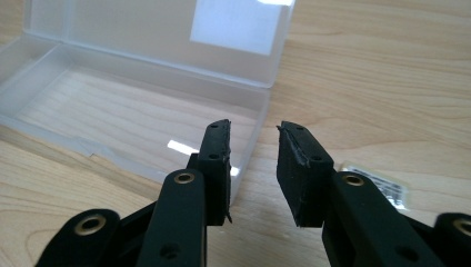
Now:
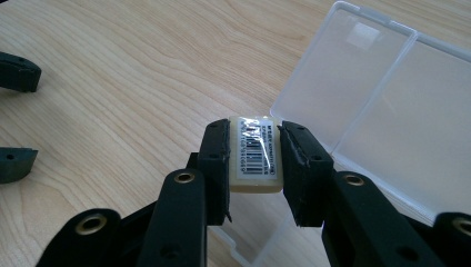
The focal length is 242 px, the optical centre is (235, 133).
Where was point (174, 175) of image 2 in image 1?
on the gripper
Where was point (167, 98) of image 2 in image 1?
out of view
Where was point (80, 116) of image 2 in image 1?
out of view
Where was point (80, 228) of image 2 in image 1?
on the gripper
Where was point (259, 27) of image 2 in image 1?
out of view
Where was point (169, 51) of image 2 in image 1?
out of view
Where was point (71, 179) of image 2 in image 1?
out of view
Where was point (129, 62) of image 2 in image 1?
out of view
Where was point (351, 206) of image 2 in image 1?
on the gripper
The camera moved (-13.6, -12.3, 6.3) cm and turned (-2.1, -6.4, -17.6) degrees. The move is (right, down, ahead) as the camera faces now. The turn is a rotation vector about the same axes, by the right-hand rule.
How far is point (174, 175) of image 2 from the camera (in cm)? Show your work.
In image 1: it moves with the camera, so can't triangulate
Depth ≈ 7.3 cm
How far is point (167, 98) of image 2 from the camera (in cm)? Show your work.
In image 1: out of view, so can't triangulate
Depth ≈ 17.6 cm
